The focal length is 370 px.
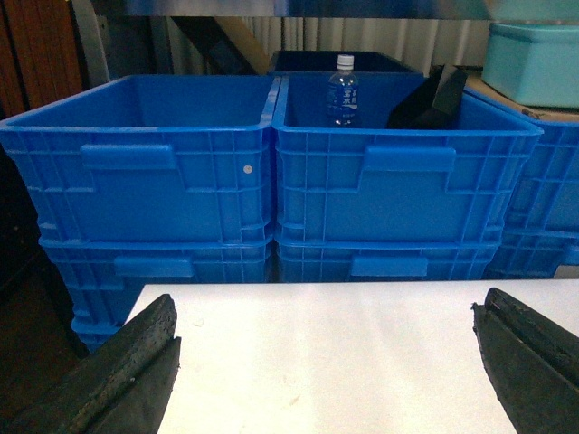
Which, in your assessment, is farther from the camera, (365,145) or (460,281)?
(460,281)

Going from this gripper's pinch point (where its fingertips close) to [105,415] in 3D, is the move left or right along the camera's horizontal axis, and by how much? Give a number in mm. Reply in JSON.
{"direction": "left", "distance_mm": 44}

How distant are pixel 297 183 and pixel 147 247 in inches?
8.28

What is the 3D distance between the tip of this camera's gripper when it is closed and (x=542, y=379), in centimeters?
5.0

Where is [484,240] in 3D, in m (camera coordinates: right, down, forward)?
(0.251, 0.019, 0.495)

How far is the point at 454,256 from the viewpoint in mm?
505

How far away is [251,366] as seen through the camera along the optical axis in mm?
386

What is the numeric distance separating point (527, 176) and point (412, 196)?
0.17 m

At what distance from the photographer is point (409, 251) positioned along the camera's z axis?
0.50 meters

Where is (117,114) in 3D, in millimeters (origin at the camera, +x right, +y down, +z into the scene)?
(-336, -208, 680)

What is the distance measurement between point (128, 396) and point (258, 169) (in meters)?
0.38

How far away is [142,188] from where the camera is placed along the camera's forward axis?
0.44 m

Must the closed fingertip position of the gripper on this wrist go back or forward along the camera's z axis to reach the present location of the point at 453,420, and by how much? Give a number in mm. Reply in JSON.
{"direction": "forward", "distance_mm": 235}

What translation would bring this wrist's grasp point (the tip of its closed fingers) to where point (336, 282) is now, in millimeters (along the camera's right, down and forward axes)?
(45, 58, 425)

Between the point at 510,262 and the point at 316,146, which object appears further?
the point at 510,262

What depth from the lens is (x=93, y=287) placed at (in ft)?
1.72

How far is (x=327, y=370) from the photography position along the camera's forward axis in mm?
383

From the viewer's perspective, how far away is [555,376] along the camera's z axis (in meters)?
0.08

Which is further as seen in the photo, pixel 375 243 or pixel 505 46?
pixel 505 46

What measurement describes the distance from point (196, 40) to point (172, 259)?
3.008ft

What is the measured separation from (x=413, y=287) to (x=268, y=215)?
0.22 metres

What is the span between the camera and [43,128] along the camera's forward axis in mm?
402

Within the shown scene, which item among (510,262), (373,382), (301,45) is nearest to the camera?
(373,382)

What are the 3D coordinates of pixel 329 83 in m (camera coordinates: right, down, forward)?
(0.061, -0.276, 0.709)

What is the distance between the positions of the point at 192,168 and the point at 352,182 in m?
0.19

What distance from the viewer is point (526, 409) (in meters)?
0.09

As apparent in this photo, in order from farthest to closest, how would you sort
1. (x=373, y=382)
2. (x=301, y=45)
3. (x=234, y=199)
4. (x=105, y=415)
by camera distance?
1. (x=301, y=45)
2. (x=234, y=199)
3. (x=373, y=382)
4. (x=105, y=415)
